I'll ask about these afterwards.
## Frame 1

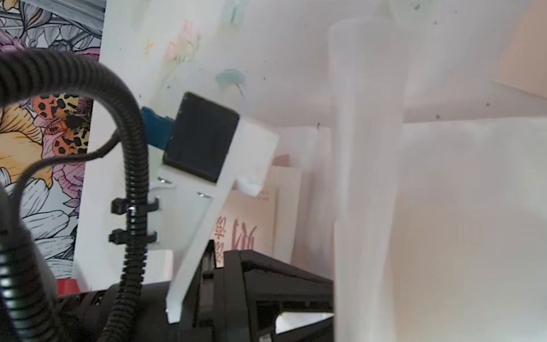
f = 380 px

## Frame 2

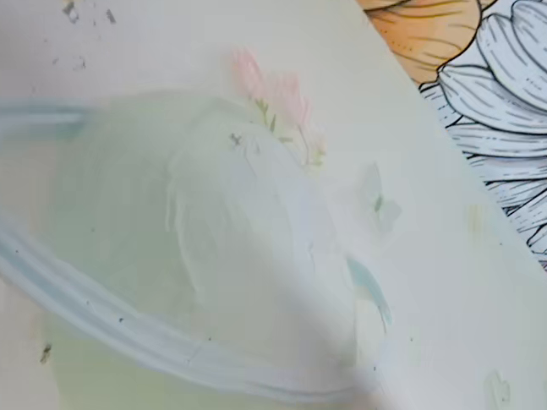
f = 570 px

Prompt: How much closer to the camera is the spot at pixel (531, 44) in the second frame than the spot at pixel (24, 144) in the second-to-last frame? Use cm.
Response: 22.3 cm

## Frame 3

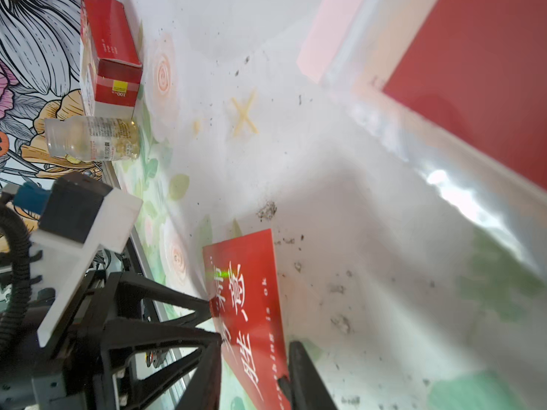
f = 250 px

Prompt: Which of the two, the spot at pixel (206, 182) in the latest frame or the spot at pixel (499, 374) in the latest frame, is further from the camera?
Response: The spot at pixel (206, 182) in the latest frame

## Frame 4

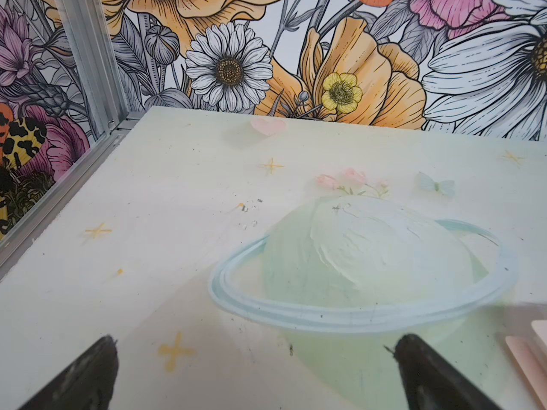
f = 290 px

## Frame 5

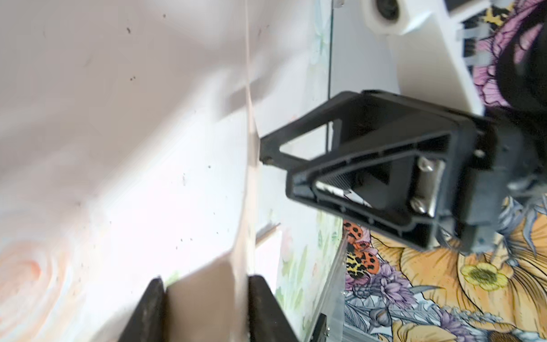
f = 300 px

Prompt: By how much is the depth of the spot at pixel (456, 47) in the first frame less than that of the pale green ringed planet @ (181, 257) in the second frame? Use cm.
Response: 4.0 cm

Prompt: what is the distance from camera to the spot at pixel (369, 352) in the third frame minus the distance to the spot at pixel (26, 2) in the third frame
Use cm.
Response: -20.2 cm

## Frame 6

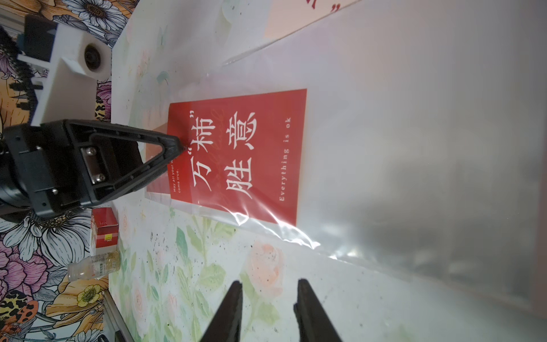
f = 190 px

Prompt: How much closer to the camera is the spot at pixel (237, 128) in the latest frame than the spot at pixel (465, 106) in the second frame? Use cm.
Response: 32.3 cm

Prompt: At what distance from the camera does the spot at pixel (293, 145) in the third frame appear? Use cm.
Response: 13.4 cm

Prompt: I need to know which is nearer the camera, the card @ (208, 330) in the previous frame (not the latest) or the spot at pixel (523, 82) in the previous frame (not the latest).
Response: The card @ (208, 330) in the previous frame (not the latest)

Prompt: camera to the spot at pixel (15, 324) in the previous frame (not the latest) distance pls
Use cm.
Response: 10.4 cm

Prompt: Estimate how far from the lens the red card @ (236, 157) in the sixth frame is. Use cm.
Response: 17.6 cm

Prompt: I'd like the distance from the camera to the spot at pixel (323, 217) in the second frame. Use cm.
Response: 33.5 cm

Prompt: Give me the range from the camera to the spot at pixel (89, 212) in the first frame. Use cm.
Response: 61.9 cm

